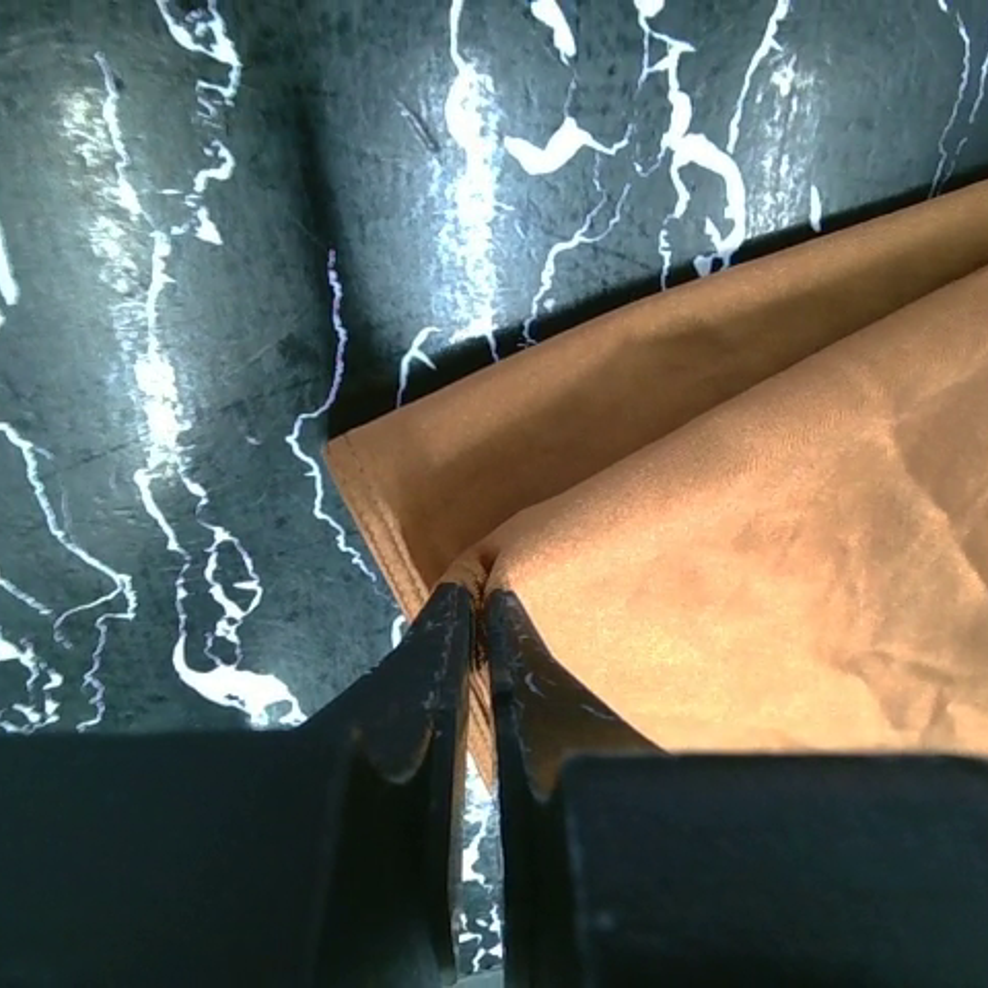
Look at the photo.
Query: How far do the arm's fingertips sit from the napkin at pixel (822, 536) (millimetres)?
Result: around 116 mm
